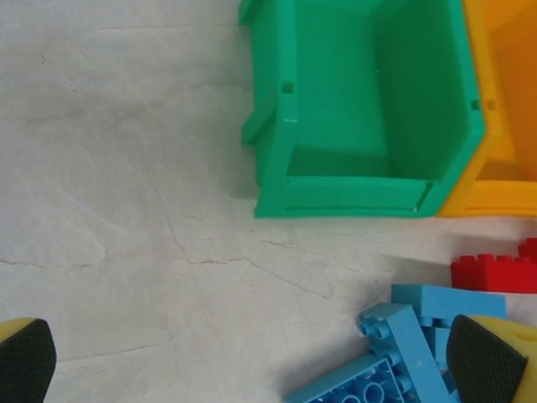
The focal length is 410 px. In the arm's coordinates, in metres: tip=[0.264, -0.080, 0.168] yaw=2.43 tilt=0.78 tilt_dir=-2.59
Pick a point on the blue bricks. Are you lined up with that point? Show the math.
Blue bricks: at (377, 391)
Where the gripper would land if it went straight down: (173, 317)
Error right in the picture ≈ 0.117 m
Error up in the picture ≈ -0.043 m
Picture right, in the arm's axes = (cos(yaw), sin(yaw)) = (cos(2.43), sin(2.43)) = (-0.757, 0.653)
Picture up, in the arm's axes = (-sin(yaw), cos(yaw)) = (-0.653, -0.757)
Move = error right · picture right + error up · picture up = 0.117 · (-0.757, 0.653) + (-0.043) · (-0.653, -0.757) = (-0.060, 0.109) m
Goal = tip + move = (0.264, -0.080) + (-0.060, 0.109) = (0.204, 0.029) m
Length of the move = √((-0.060)² + 0.109²) = 0.124 m
Lined up (within 0.02 m)? 0.124 ≥ 0.02, so no
